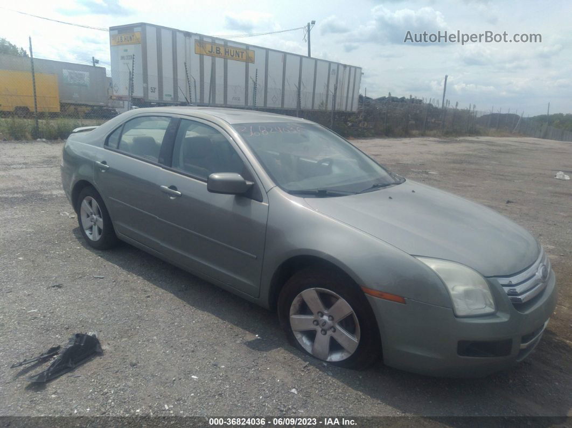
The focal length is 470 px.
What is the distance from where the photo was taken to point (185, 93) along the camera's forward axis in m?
17.8

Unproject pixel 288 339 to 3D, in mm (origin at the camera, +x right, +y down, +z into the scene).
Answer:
(20, 871, 3236)

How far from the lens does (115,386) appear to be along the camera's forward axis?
2.73 m

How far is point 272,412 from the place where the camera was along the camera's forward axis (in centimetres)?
261

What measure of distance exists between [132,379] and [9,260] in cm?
247

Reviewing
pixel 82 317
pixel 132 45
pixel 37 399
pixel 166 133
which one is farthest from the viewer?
pixel 132 45

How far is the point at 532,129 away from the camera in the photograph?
5488cm

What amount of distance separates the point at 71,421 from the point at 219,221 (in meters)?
1.60

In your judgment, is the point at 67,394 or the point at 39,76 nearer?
the point at 67,394

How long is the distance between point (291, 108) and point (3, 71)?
16.0m

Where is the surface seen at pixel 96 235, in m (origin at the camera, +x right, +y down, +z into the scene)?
(-1.96, 0.22, 4.84)

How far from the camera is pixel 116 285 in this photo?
4121 mm

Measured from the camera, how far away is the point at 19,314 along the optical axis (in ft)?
11.5

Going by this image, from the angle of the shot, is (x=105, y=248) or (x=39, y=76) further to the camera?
(x=39, y=76)

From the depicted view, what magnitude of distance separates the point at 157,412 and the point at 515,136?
49.8 meters

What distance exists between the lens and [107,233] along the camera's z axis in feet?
15.5

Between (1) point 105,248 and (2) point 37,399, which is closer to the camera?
(2) point 37,399

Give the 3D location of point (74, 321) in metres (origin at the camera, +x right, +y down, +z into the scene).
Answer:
(-1.56, 0.79, 3.45)

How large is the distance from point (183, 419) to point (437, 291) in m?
1.54

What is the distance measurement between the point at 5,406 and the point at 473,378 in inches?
105

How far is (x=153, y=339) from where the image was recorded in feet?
10.7

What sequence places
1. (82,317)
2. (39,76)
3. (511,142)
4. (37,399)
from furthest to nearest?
1. (511,142)
2. (39,76)
3. (82,317)
4. (37,399)

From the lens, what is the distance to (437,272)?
2.62 m
